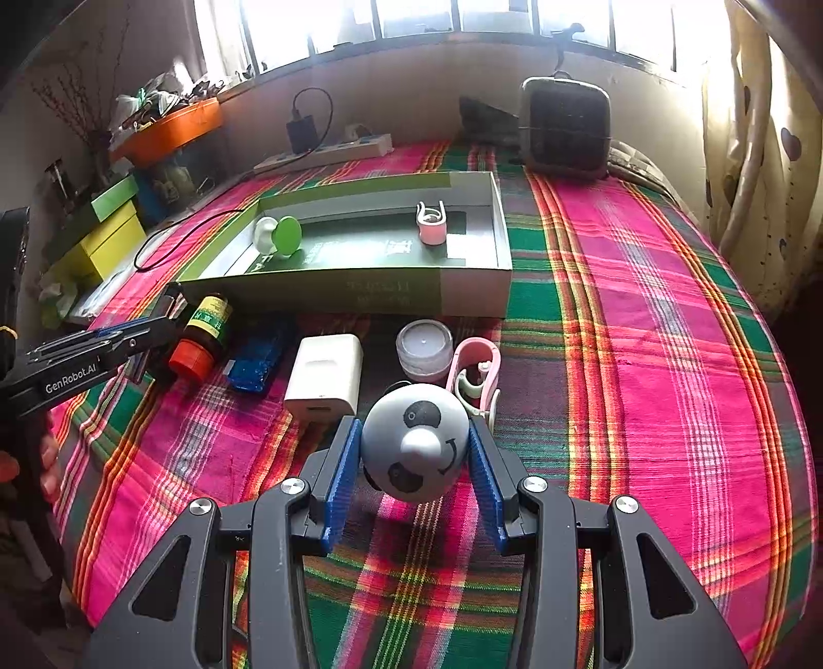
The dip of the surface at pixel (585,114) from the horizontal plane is 84 deg.
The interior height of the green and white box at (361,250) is 33 mm.
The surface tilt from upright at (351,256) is 89 deg.
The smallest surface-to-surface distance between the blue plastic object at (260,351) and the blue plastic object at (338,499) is 68 mm.
